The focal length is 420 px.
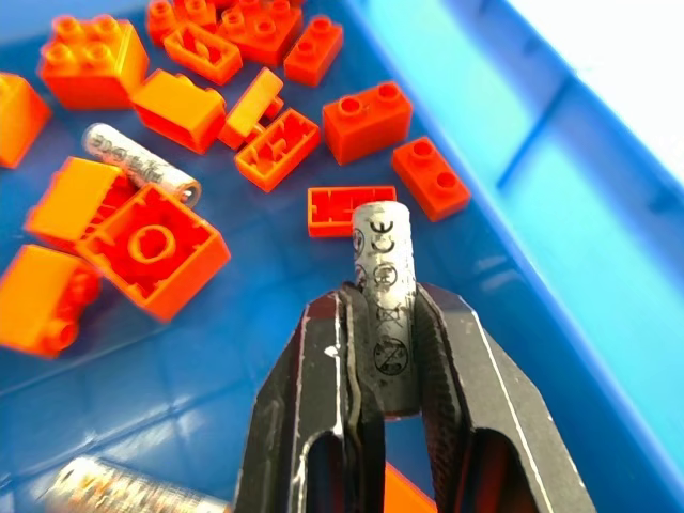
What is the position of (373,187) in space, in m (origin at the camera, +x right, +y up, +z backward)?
(0.013, 0.023, -0.145)

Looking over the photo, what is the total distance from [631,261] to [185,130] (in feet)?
0.488

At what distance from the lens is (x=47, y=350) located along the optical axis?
12.5 cm

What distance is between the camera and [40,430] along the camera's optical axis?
0.123 metres

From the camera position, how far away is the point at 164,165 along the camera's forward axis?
0.493 ft

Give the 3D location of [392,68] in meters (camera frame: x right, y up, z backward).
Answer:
(0.024, 0.080, -0.180)

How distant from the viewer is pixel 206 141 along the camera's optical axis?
0.164 metres

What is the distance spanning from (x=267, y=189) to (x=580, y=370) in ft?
0.385

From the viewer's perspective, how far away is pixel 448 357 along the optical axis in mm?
68

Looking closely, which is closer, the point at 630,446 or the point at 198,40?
the point at 630,446

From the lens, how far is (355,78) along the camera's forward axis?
0.591 feet

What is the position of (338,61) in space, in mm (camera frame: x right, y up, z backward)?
(1, 86, -185)

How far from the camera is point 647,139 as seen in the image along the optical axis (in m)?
0.094

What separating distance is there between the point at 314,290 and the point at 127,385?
6.5cm

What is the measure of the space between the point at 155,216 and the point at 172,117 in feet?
0.147

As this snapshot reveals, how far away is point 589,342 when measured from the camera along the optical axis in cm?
12.6

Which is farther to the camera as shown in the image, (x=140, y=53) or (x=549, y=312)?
(x=140, y=53)

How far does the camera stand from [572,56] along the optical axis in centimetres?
10.6

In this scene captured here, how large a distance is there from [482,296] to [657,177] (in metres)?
0.059
